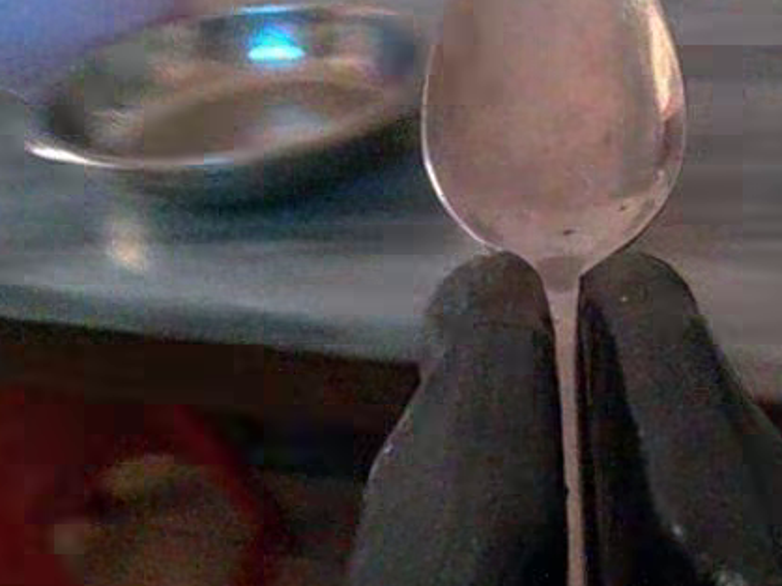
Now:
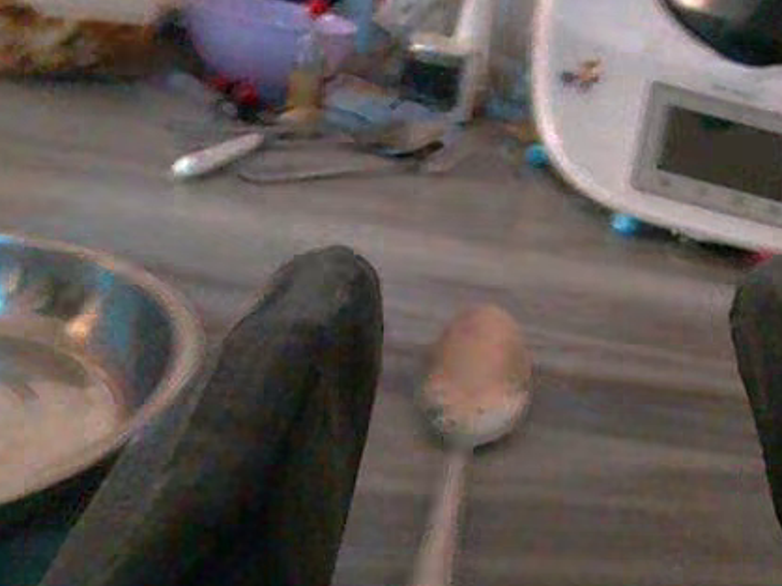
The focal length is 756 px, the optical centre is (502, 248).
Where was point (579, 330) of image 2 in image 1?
[771, 15]
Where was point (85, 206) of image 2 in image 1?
[314, 3]
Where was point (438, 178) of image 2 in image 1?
out of view
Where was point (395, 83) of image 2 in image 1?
out of view
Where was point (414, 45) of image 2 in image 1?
out of view
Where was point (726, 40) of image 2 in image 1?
out of view
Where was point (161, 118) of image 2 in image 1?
out of view
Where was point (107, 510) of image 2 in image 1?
on the gripper
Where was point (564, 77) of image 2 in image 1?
out of view
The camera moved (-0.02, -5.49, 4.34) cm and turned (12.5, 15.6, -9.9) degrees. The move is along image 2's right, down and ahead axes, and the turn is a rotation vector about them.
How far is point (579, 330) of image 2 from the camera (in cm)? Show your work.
In image 1: (771, 15)
Lens distortion: small
Without the rotation = (771, 15) rotated by (-12.5, -15.6, 9.9) degrees = (568, 223)
Disparity in y = 223 - 330 = -107 px
Pixels from centre = 223 - 248 = -25 px
Depth = (focal length * move down - pixels from centre * move ahead) / disparity = (756 * (-5.49) - (-25) * 4.34) / (-107) = (-4150.44 - (-108.5)) / (-107) = -4041.94 / (-107) = 37.8 cm
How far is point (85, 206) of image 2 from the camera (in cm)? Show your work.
In image 1: (314, 3)
Lens distortion: small
Without the rotation = (314, 3) rotated by (-12.5, -15.6, 9.9) degrees = (126, 112)
Disparity in y = 112 - 206 = -94 px
Pixels from centre = 112 - 248 = -136 px
Depth = (focal length * move down - pixels from centre * move ahead) / disparity = (756 * (-5.49) - (-136) * 4.34) / (-94) = (-4150.44 - (-590.24)) / (-94) = -3560.2 / (-94) = 37.9 cm
